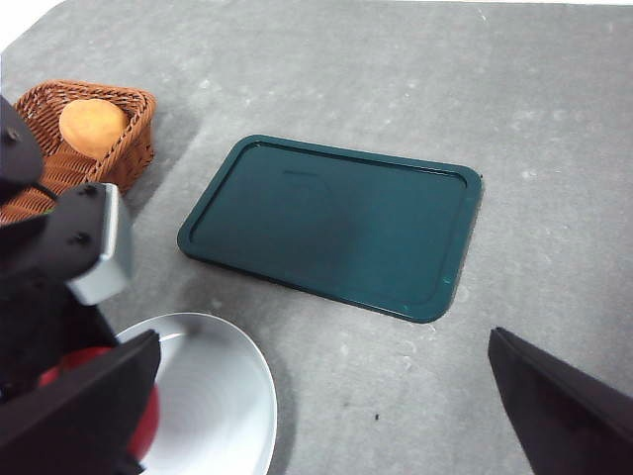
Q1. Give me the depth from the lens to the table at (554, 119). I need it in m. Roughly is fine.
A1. Approx. 0.45 meters

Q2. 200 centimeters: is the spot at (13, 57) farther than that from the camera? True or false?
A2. False

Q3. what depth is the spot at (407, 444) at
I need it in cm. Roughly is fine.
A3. Approx. 31 centimeters

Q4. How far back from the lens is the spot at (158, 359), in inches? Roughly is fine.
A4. Approx. 5 inches

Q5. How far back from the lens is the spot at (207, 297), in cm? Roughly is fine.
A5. Approx. 41 centimeters

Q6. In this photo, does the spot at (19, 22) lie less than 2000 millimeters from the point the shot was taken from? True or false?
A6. True

